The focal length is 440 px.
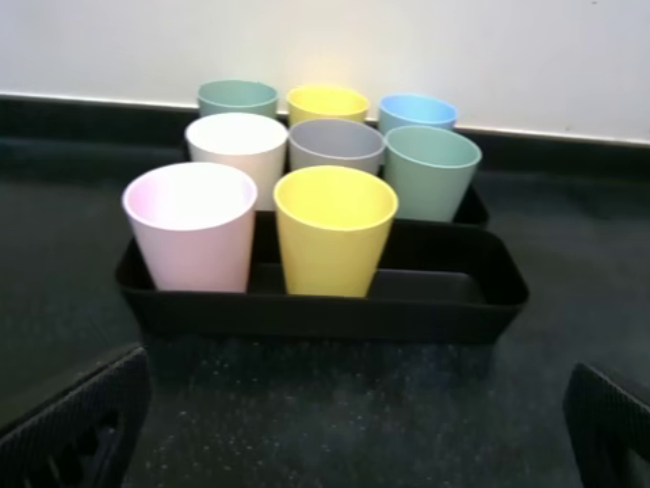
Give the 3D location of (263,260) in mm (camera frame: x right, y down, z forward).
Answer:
(-48, 13, 347)

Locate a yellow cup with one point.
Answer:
[327,103]

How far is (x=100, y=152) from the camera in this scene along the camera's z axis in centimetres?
48.9

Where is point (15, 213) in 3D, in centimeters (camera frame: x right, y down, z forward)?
(-27.0, -2.7, 38.6)

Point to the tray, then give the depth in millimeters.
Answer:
[318,311], 272 millimeters

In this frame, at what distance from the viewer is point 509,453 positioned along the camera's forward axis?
0.24 m

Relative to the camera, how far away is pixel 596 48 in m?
0.45

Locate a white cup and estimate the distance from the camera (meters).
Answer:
[237,141], 0.355 meters

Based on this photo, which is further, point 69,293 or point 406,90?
point 406,90

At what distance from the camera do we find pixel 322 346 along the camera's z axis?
29.2cm

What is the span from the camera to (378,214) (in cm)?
28.9

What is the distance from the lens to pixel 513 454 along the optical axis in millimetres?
238

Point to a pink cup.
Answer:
(191,224)

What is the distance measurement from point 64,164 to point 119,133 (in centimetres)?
6.6

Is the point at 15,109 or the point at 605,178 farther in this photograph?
the point at 605,178

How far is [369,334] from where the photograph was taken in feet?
0.94

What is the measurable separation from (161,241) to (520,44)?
1.358 feet

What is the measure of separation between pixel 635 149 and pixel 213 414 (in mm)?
547

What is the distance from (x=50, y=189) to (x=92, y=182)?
36 mm

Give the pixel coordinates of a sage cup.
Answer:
[237, 98]

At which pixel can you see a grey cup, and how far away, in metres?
(333,141), 0.373 metres

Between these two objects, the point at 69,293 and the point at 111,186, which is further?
the point at 111,186

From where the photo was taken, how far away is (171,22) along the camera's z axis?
437mm
